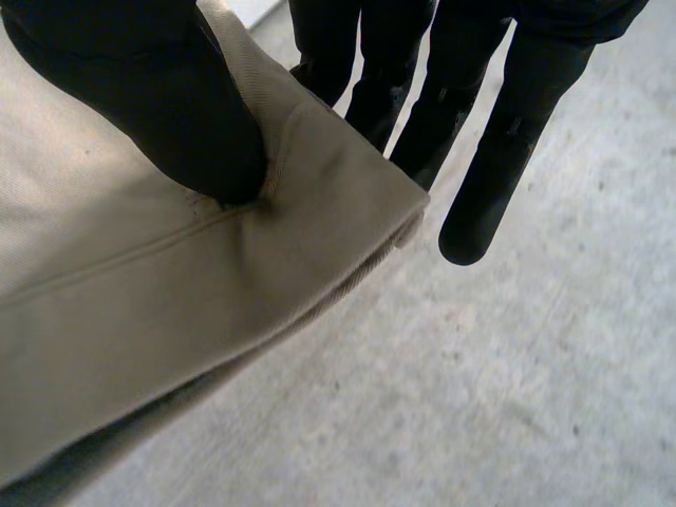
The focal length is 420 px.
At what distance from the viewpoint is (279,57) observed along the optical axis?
0.905 m

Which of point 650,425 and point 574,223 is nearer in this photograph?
point 650,425

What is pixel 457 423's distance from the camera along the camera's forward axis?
0.593 m

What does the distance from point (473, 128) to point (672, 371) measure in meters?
0.494

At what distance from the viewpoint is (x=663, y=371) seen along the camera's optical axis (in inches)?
22.99

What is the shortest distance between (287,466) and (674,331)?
59.6cm

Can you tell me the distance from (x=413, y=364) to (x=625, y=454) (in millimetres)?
300

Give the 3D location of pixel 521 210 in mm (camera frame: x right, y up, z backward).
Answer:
(316, 67, -702)

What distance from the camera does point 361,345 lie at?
650 millimetres

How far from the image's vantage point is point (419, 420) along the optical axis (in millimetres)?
601

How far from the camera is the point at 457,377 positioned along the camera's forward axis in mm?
616

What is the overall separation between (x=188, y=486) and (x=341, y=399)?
25.8cm

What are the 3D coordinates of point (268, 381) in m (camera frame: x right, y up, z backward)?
(-0.102, -0.205, -0.648)

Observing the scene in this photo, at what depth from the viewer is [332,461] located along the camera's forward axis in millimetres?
595

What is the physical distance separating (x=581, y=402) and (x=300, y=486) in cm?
41.5

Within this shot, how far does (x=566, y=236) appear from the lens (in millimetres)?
675

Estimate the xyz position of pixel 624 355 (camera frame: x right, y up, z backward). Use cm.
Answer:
(42.2, -15.3, -59.8)

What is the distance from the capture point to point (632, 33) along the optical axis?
0.806 m

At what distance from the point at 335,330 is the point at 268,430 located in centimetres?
18.0
